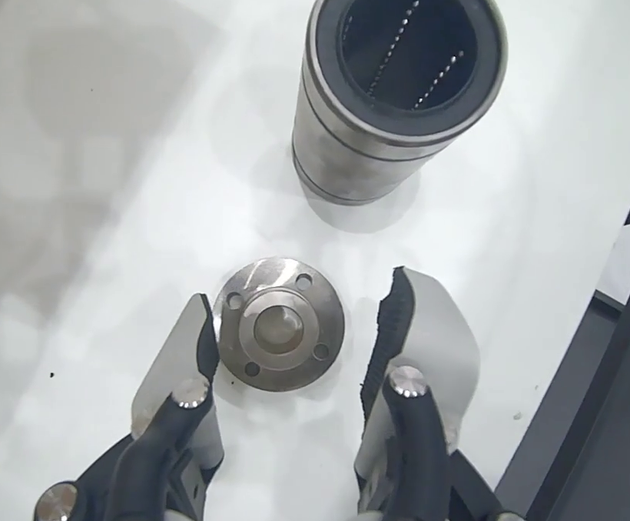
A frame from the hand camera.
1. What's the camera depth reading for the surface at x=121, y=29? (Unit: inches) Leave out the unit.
6
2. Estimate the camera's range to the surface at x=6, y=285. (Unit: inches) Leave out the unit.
6
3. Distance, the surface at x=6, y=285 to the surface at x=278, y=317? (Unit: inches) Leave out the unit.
5
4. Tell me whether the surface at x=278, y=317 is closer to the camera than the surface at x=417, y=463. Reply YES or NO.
NO
